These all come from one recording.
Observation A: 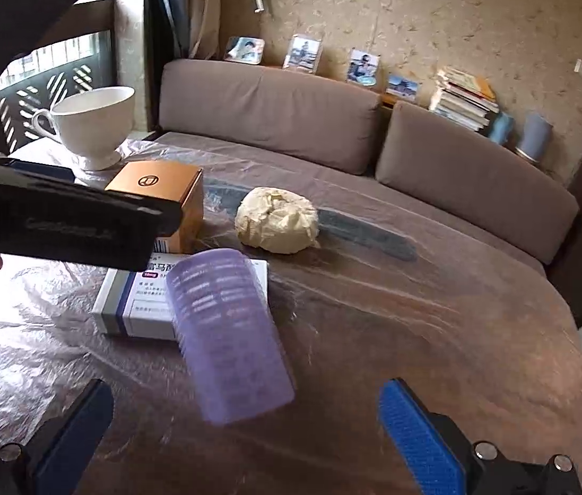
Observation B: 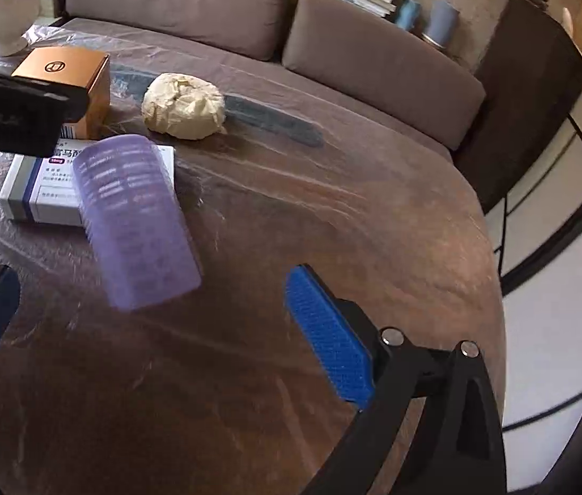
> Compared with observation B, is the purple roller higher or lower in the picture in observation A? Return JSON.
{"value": "lower"}
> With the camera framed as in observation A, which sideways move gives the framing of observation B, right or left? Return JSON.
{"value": "right"}
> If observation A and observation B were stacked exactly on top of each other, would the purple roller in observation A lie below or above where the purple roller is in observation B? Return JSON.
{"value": "below"}
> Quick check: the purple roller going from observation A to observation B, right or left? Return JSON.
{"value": "left"}
